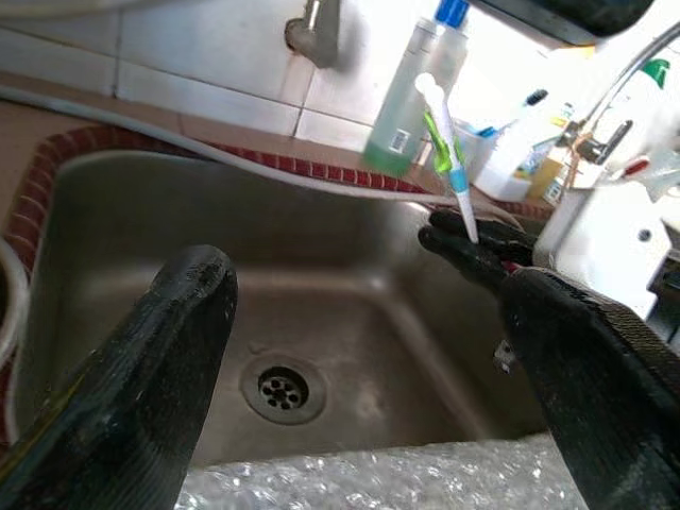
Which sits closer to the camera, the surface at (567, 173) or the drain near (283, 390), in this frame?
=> The drain near (283, 390) is closer to the camera.
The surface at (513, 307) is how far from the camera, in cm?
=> I'd say 9.8 cm.
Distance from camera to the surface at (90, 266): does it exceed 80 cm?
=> Nope.
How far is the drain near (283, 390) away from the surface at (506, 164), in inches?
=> Roughly 16.6 in.
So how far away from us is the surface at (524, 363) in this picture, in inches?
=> About 3.6 in from the camera.
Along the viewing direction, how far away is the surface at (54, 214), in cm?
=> I'd estimate 29.3 cm.
